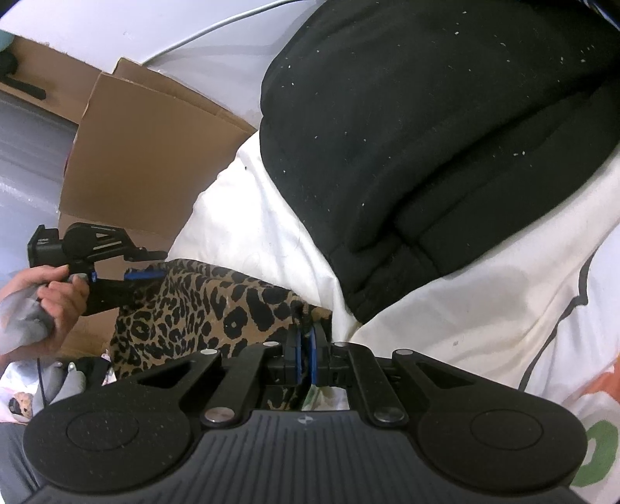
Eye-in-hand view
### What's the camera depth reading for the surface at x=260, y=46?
0.274 meters.

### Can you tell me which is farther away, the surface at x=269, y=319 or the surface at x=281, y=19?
The surface at x=281, y=19.

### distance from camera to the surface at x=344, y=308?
0.132 meters.

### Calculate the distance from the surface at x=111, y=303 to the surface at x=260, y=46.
0.353 meters.

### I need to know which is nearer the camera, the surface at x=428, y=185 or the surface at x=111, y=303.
The surface at x=428, y=185.

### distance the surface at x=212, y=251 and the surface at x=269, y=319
0.127 meters.

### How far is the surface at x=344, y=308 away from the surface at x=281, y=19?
0.327 meters.

